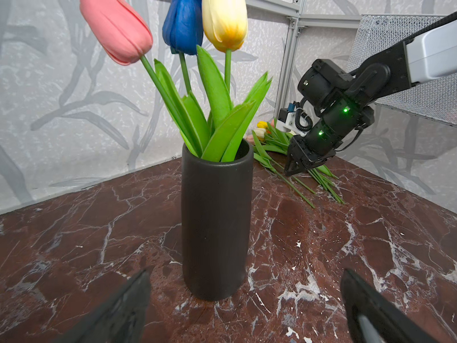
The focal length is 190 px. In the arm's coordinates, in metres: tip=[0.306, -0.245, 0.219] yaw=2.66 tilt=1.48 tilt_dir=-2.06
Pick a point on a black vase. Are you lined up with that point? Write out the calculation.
Black vase: pixel (217, 219)
Where the gripper would land if lowered straight down: below the picture
Error right in the picture ≈ -0.022 m
Error up in the picture ≈ 0.092 m
Picture right, in the arm's axes = (cos(yaw), sin(yaw)) = (cos(2.66), sin(2.66)) = (-0.886, 0.463)
Picture up, in the arm's axes = (-sin(yaw), cos(yaw)) = (-0.463, -0.886)
Move = error right × picture right + error up × picture up = -0.022 × (-0.886, 0.463) + 0.092 × (-0.463, -0.886) = (-0.023, -0.092) m
New position = tip + move = (0.306, -0.245) + (-0.023, -0.092) = (0.283, -0.337) m
Distance to move = √((-0.023)² + (-0.092)²) = 0.095 m
Lined up (within 0.02 m)? 0.095 ≥ 0.02, so no
